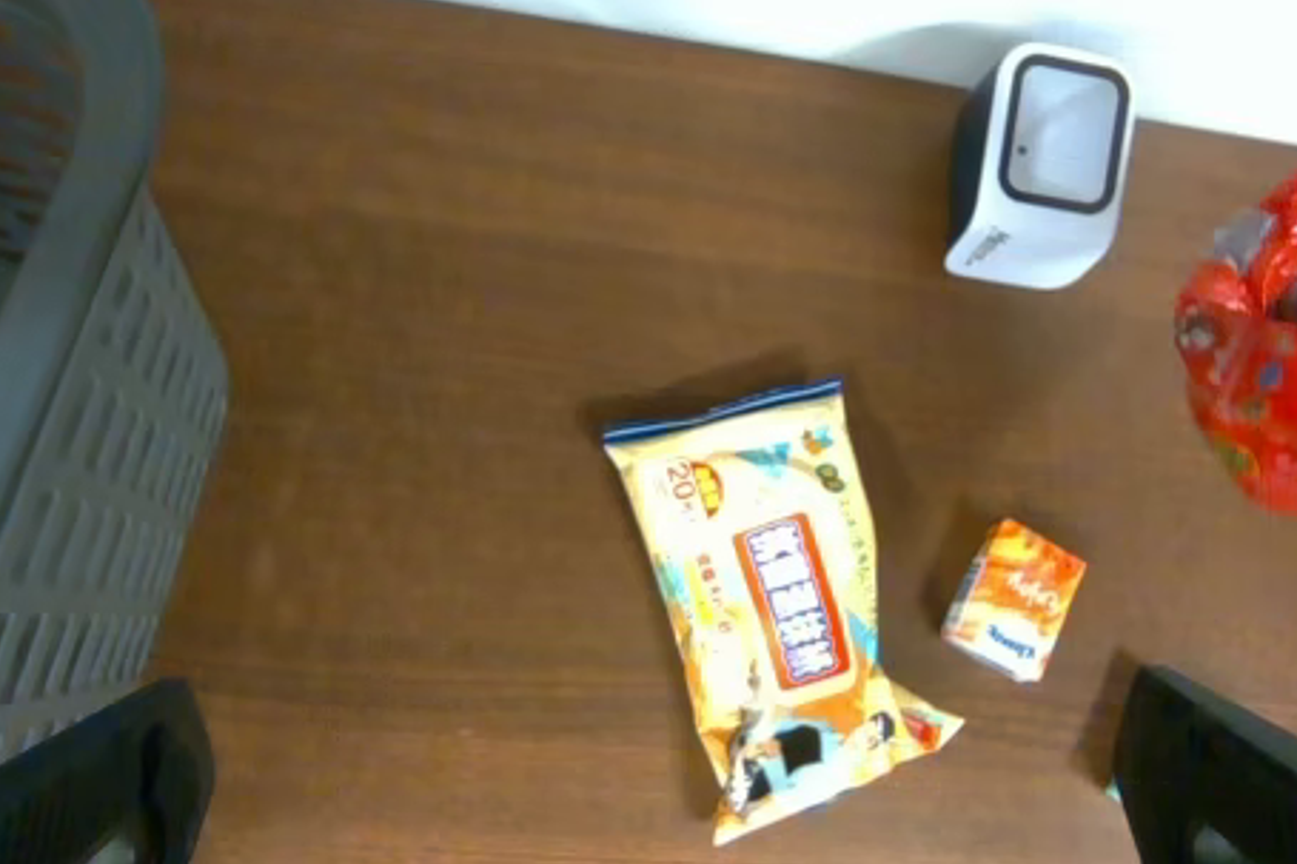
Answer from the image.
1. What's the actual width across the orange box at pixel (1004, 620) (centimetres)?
5.8 cm
